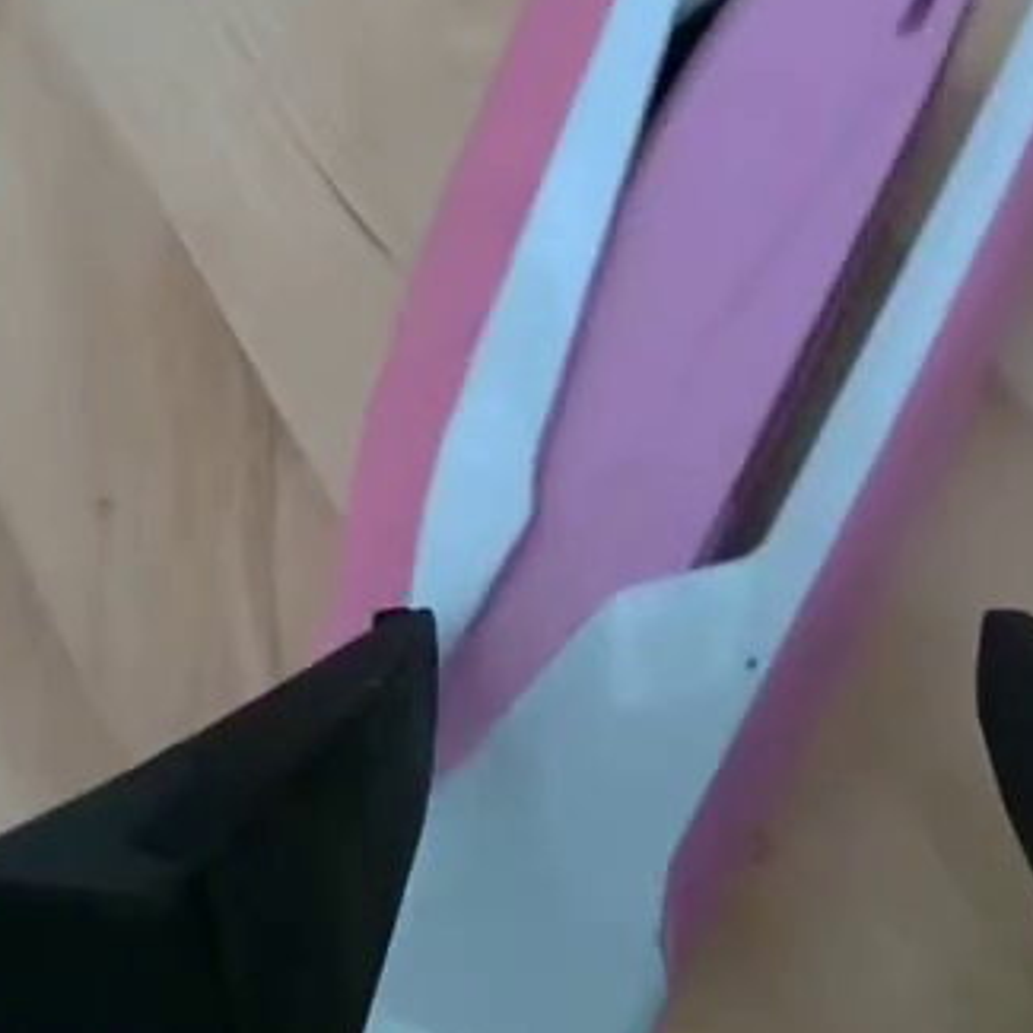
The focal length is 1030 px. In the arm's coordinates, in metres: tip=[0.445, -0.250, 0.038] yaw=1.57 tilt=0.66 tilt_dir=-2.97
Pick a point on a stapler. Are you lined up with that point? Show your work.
Stapler: pixel (634, 497)
Going straight down, the gripper lands at: (720, 666)
Error right in the image ≈ -0.009 m
Error up in the image ≈ 0.019 m
Image right, in the arm's axes = (cos(yaw), sin(yaw)) = (cos(1.57), sin(1.57)) = (0.001, 1.000)
Image up, in the arm's axes = (-sin(yaw), cos(yaw)) = (-1.000, 0.001)
Move = error right × image right + error up × image up = -0.009 × (0.001, 1.000) + 0.019 × (-1.000, 0.001) = (-0.019, -0.009) m
Target = tip + move = (0.445, -0.250) + (-0.019, -0.009) = (0.426, -0.259) m
Distance to move = √((-0.019)² + (-0.009)²) = 0.021 m
Lined up (within 0.02 m)? 0.021 ≥ 0.02, so no
